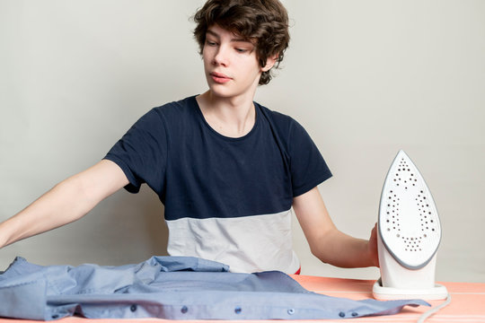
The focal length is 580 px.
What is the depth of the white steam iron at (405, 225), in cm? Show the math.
Edge pixels: (402, 150), (402, 299)
Real size across the line of sight ≈ 27.8 cm
Size in pixels = 299 − 150 = 149 px
Depth = focal length × real size / size in pixels = 580 × 27.8 / 149 = 108.2 cm
